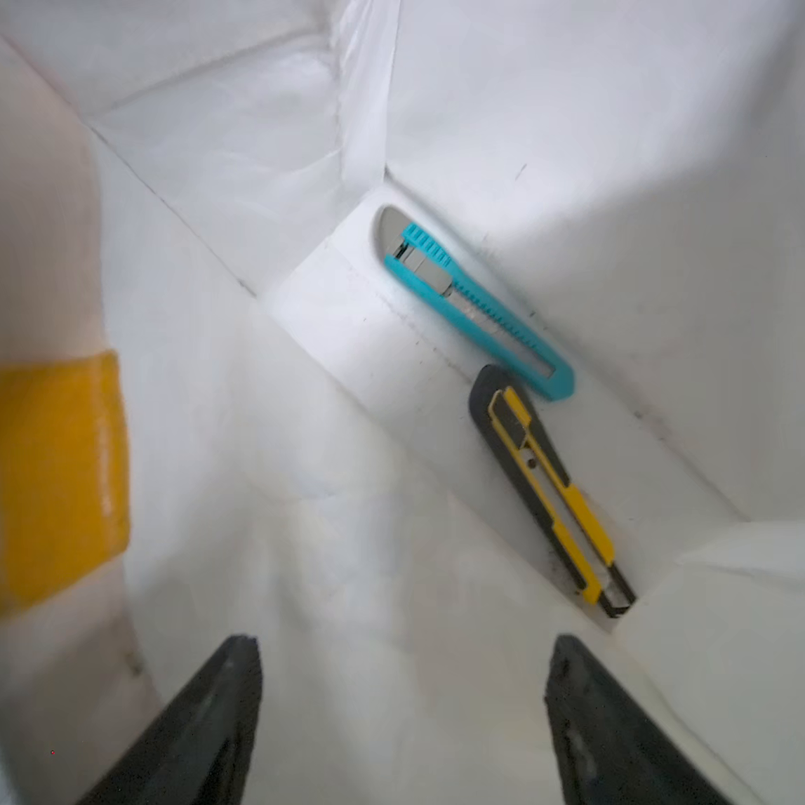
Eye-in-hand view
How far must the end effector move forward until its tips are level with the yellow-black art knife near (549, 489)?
16.4 cm

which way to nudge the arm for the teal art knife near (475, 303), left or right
right

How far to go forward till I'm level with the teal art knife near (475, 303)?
22.9 cm

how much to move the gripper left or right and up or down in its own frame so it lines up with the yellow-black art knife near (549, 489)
right 8.5 cm, down 8.2 cm

